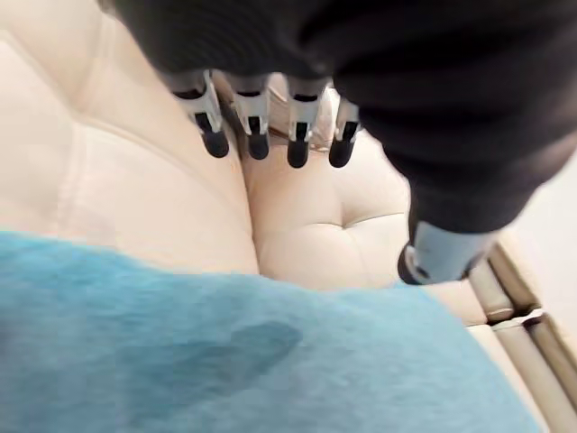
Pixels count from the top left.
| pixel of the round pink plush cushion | Not in this picture |
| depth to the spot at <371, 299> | 137mm |
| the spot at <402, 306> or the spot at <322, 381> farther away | The spot at <402, 306> |
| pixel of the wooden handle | Not found |
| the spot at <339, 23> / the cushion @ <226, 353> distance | 102mm |
